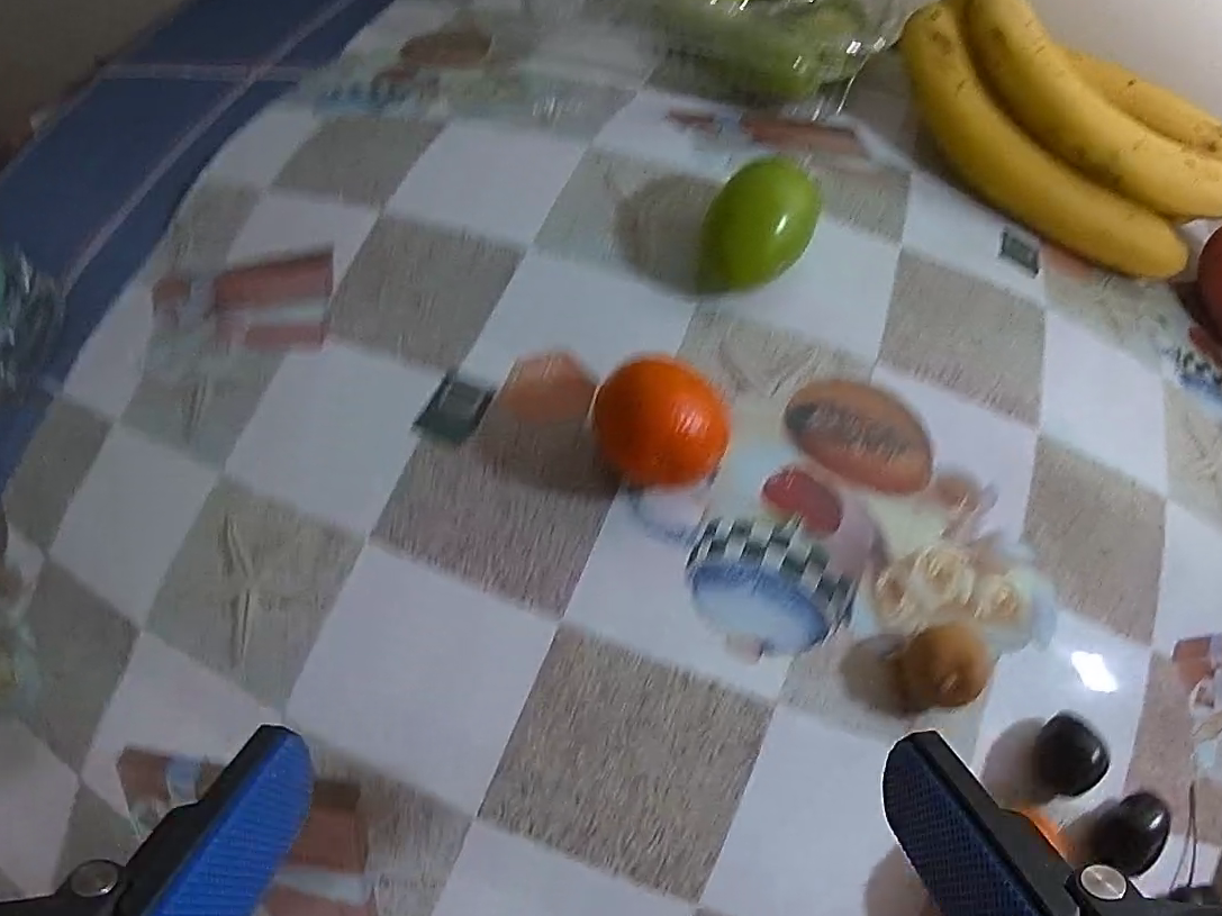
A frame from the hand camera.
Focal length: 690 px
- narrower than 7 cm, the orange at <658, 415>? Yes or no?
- yes
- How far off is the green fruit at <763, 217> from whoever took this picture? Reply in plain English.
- By my estimate, the green fruit at <763, 217> is 21 cm from the camera.
